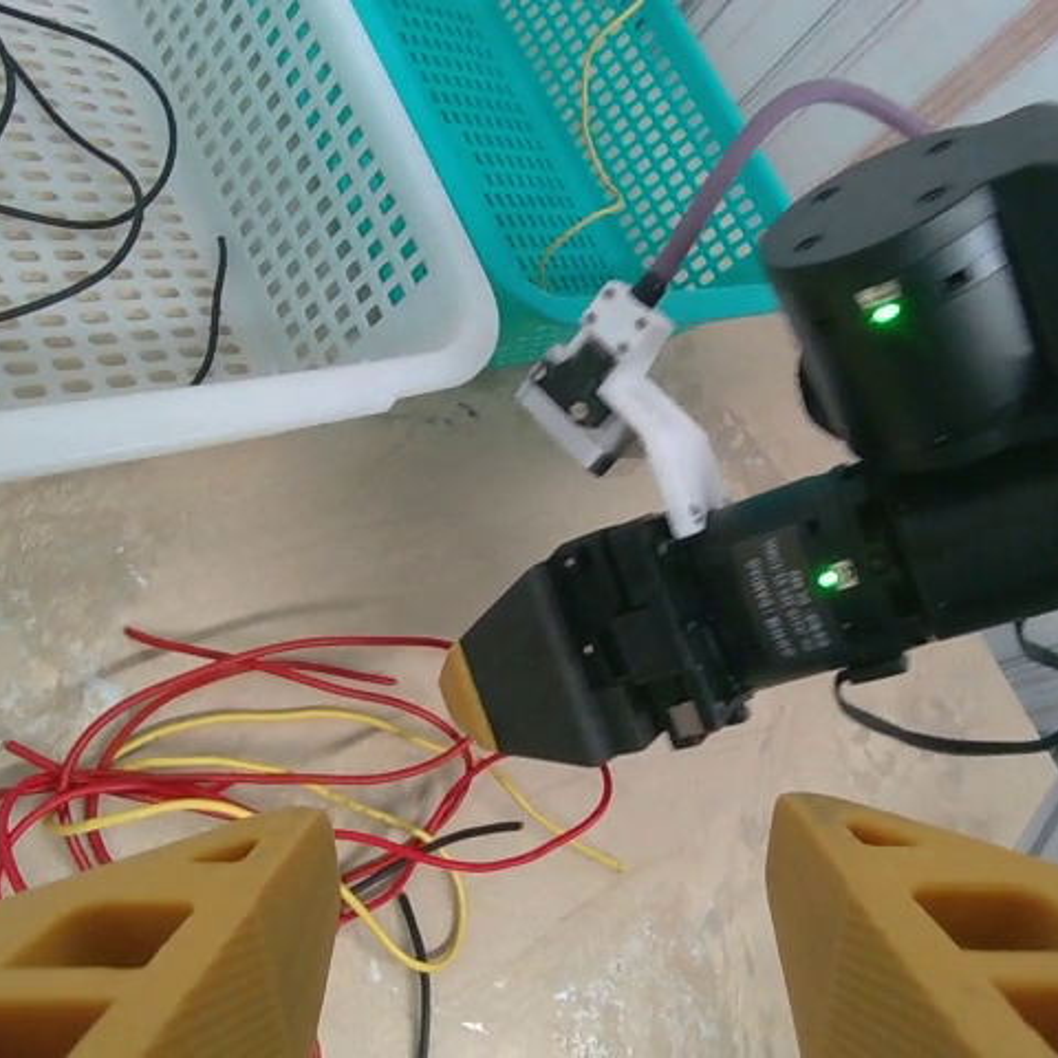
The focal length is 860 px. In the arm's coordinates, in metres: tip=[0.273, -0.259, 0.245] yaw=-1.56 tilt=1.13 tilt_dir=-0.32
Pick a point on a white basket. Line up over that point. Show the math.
White basket: at (358, 303)
Spot straight below the gripper: (100, 977)
Gap right in the image ≈ 0.020 m
Gap up in the image ≈ 0.234 m
Image right, in the arm's axes = (cos(yaw), sin(yaw)) = (cos(-1.56), sin(-1.56)) = (0.011, -1.000)
Image up, in the arm's axes = (-sin(yaw), cos(yaw)) = (1.000, 0.011)
Move = gap right · image right + gap up · image up = 0.020 · (0.011, -1.000) + 0.234 · (1.000, 0.011) = (0.234, -0.017) m
Target = tip + move = (0.273, -0.259) + (0.234, -0.017) = (0.507, -0.276) m
Distance to move = √(0.234² + (-0.017)²) = 0.235 m
Lined up to begin with (within 0.02 m)? 0.235 ≥ 0.02, so no
